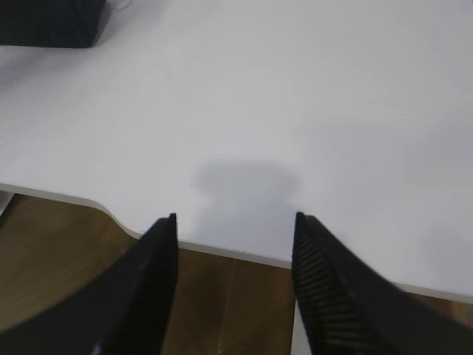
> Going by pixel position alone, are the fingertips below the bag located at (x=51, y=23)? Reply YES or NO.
YES
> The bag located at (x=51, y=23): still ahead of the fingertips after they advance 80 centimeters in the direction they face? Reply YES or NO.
NO
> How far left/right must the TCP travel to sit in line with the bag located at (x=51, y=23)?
Left by 21.8 centimeters
